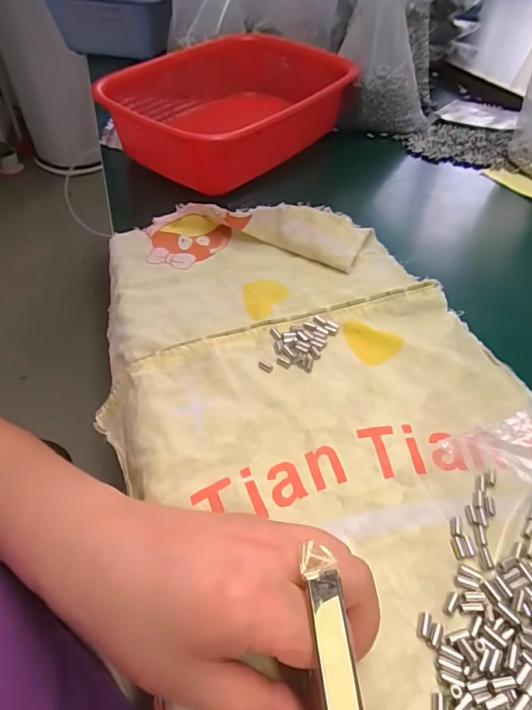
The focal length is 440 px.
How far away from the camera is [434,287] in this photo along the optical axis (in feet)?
1.189

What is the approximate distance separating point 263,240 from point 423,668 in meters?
0.338

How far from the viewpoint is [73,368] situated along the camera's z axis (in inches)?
62.33

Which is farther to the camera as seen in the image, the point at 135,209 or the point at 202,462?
the point at 135,209

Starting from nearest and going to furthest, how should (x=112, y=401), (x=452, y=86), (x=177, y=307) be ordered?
(x=112, y=401), (x=177, y=307), (x=452, y=86)

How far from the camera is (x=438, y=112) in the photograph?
0.635m

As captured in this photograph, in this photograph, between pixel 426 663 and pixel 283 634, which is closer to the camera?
pixel 283 634

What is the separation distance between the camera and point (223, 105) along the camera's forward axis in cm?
64.4

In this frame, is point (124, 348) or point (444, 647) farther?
point (124, 348)

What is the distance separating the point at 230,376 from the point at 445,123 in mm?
535

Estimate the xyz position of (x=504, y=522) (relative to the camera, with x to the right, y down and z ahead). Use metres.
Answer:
(0.128, 0.090, 0.237)

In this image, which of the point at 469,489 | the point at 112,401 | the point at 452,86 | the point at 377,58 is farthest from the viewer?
the point at 452,86

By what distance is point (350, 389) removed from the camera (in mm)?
300

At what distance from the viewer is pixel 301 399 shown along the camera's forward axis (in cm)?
29.5

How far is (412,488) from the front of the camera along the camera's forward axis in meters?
0.253

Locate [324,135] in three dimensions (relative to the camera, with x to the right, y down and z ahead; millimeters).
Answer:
(74, -281, 563)

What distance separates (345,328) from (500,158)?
0.368m

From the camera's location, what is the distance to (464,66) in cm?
76.3

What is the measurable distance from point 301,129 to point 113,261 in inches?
10.57

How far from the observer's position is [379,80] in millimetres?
526

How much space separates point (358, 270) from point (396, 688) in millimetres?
299

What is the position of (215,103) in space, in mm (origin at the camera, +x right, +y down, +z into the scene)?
(-72, -361, 631)

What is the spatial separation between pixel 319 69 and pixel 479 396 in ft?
1.762
